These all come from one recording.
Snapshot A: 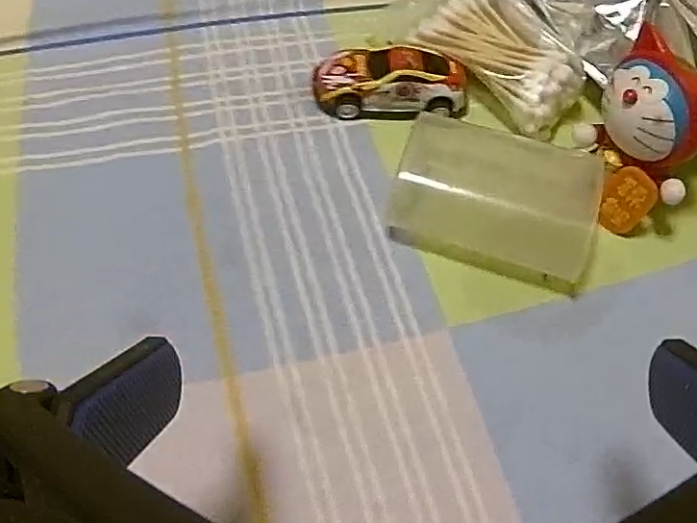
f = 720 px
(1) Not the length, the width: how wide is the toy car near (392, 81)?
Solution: From the image, the width of the toy car near (392, 81) is estimated at 3.0 centimeters.
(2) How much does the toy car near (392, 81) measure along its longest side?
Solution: Tip to tip, the toy car near (392, 81) measures about 6.4 centimeters.
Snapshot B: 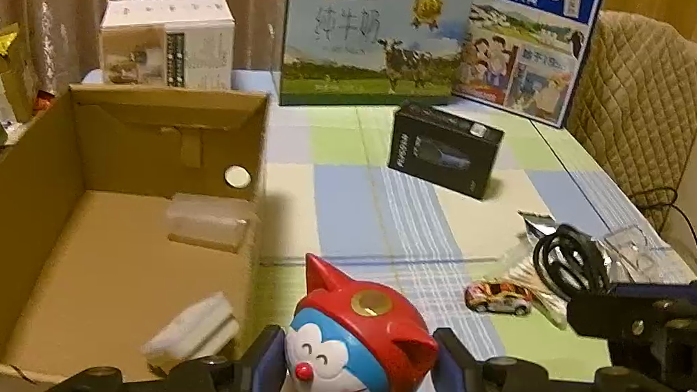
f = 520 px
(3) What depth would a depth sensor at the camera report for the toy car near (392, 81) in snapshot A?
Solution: Looking through the camera, the toy car near (392, 81) in snapshot A is about 28.8 centimeters away.
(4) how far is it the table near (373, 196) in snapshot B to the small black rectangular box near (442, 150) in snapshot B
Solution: Going straight from the table near (373, 196) in snapshot B to the small black rectangular box near (442, 150) in snapshot B covers 9.7 centimeters.
